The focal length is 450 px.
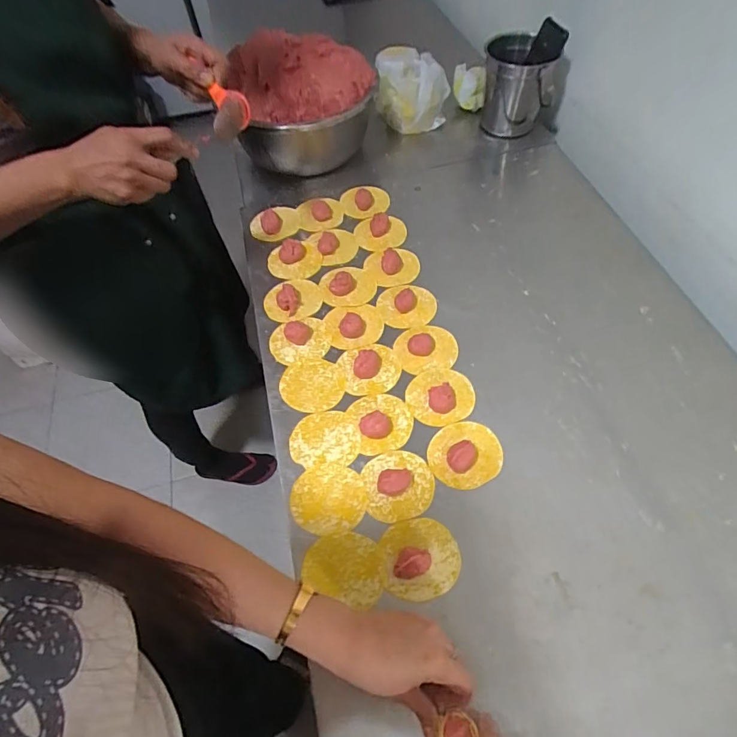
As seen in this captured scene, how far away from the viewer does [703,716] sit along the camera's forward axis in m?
0.398

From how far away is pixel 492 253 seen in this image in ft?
2.379

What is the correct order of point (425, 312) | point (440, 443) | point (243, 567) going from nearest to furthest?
point (243, 567), point (440, 443), point (425, 312)

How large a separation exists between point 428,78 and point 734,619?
0.891m

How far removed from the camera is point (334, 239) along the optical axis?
2.462 feet

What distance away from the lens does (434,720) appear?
1.268 feet

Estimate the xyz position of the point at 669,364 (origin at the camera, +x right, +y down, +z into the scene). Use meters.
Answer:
(0.383, -0.006, 0.574)

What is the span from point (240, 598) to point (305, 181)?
28.19 inches

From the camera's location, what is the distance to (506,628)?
1.448 feet

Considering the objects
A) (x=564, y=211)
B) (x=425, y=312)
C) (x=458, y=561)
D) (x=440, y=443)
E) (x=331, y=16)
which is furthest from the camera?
(x=331, y=16)

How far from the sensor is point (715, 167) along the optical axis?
0.658 meters

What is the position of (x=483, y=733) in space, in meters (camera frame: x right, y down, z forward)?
(0.093, 0.294, 0.364)

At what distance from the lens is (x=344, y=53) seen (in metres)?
0.748

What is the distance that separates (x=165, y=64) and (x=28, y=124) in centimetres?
21.0

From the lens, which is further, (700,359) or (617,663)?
(700,359)

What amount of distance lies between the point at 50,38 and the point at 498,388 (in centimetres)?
71.0

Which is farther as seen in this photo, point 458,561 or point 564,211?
point 564,211

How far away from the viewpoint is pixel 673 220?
0.720 m

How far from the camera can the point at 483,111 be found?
0.877 m

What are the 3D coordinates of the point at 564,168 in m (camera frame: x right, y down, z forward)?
(0.336, -0.343, 0.774)

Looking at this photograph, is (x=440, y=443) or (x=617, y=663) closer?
(x=617, y=663)

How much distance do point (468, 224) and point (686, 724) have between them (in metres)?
0.672

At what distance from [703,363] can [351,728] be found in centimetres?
57.4
